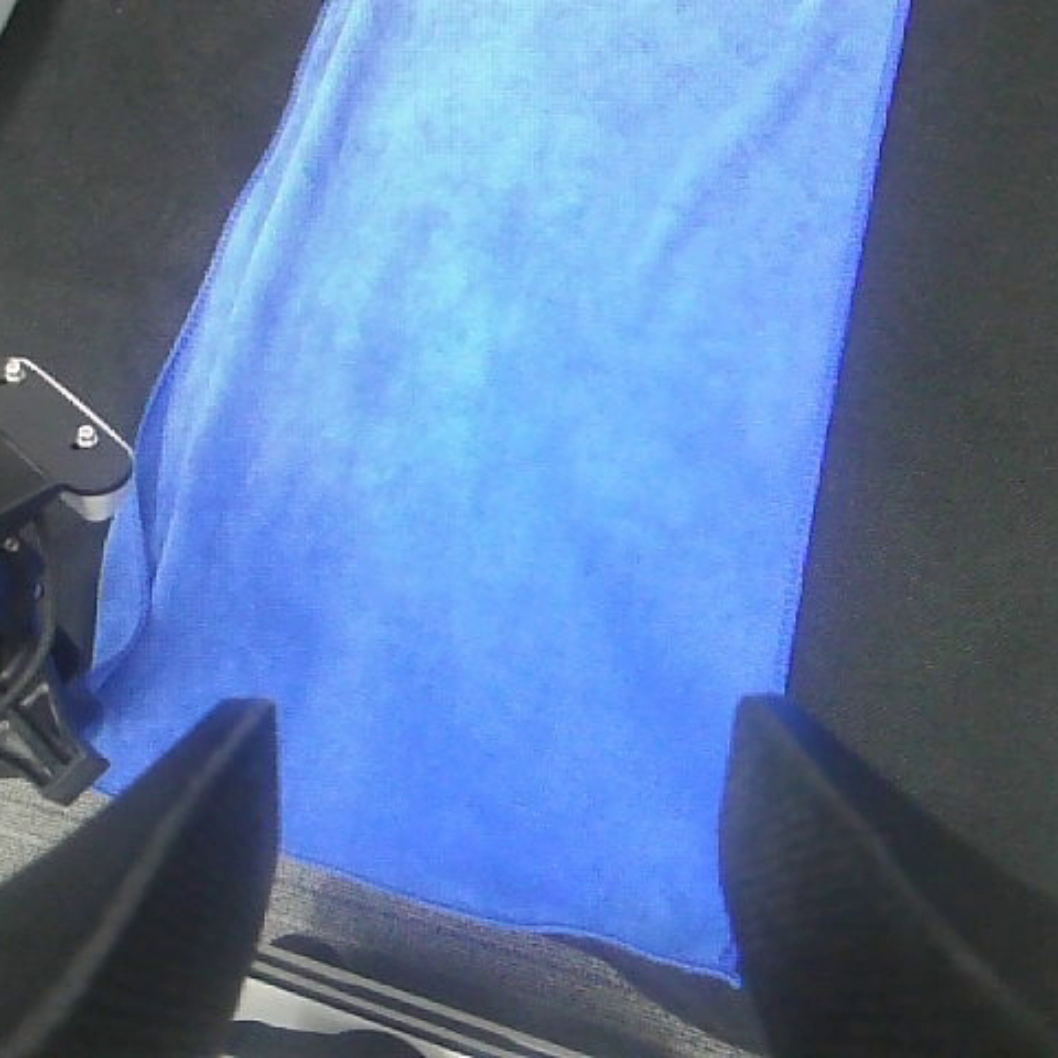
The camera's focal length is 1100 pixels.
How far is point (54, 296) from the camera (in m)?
0.58
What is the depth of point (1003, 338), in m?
0.45
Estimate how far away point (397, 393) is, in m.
0.50
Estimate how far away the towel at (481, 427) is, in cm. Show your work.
True span ≈ 31.1 cm
Edges: (166, 371), (815, 488)
Apparent span = sqrt((815 - 166)^2 + (488 - 371)^2) = 659 px
Distance from the camera = focal length * true span / apparent span = 1100 * 31.1 / 659 = 51.9 cm
